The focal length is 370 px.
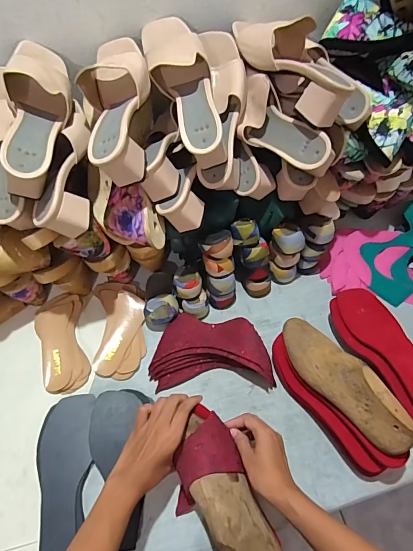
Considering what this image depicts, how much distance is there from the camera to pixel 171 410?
1.687ft

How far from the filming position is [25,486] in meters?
0.550

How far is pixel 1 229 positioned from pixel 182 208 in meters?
0.272

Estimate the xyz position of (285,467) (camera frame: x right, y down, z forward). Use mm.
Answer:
(101, 244, 476)

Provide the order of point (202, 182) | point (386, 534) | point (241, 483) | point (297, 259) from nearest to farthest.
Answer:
point (241, 483)
point (202, 182)
point (297, 259)
point (386, 534)

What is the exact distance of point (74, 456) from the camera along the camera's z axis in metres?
0.564

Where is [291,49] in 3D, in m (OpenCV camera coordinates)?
(0.131, -0.349, 0.580)

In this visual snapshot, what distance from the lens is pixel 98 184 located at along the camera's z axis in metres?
0.622

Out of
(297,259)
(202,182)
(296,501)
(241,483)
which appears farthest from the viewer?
(297,259)

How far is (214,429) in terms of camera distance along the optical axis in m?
0.520

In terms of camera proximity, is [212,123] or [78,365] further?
[78,365]

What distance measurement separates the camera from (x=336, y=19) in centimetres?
58.9

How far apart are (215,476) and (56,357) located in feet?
1.107

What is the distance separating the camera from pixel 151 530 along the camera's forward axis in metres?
0.536

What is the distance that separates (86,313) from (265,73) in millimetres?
505

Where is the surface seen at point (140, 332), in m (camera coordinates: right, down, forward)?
(-0.119, 0.104, 0.681)

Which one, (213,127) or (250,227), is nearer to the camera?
(213,127)

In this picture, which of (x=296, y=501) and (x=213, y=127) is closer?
(x=296, y=501)

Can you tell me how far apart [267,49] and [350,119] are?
16.0cm

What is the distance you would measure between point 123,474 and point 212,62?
1.941ft

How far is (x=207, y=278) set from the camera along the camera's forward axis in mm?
676

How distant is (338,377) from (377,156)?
356 millimetres

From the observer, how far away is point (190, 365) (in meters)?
0.641
